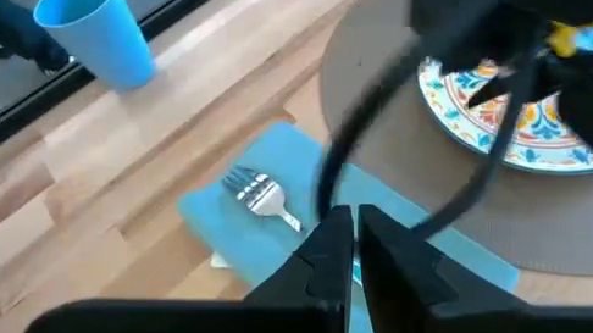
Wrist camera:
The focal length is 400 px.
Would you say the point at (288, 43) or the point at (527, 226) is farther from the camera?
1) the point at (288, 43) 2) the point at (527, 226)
1
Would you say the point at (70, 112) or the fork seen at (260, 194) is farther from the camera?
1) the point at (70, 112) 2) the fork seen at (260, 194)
1
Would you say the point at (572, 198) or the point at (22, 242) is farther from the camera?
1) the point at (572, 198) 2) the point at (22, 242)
2
